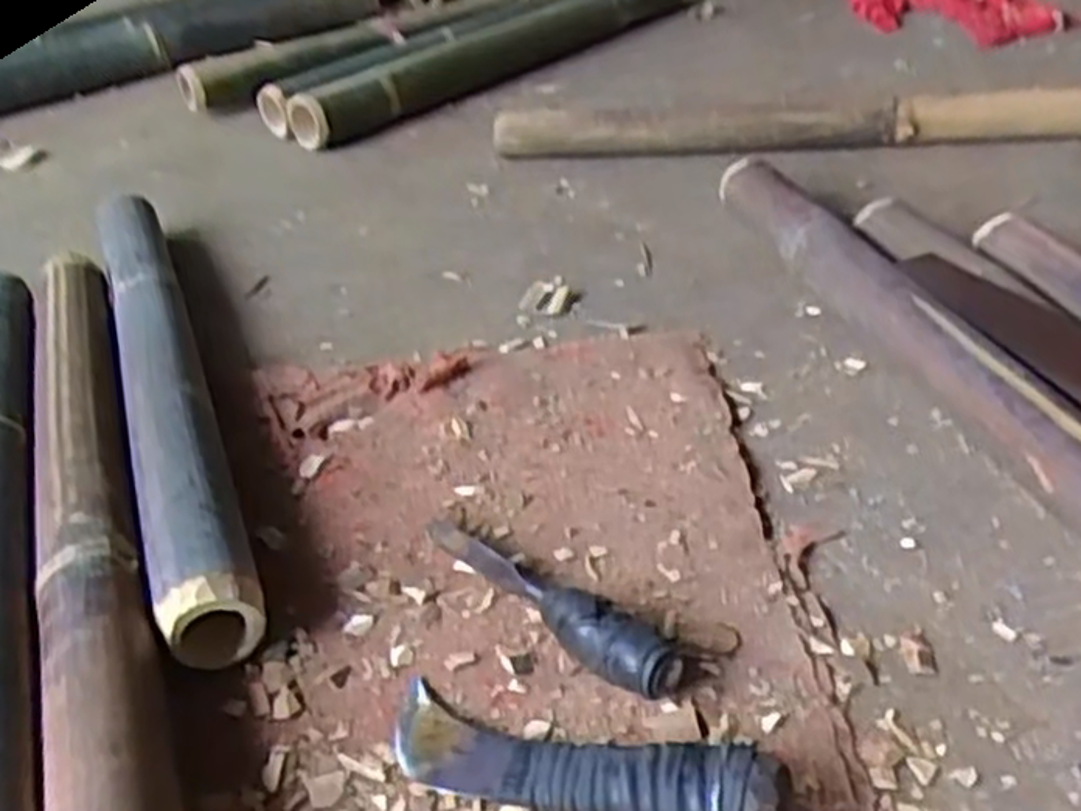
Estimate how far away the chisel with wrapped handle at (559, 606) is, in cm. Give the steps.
Opposite edges: (430, 533), (684, 676)
Real span ≈ 17.3 cm
Span in the image = √((684 − 430)² + (676 − 533)²) = 291 px
Focal length ≈ 1100 px
Distance = focal length × real span ÷ span in the image = 1100 × 17.3 ÷ 291 = 65.4 cm
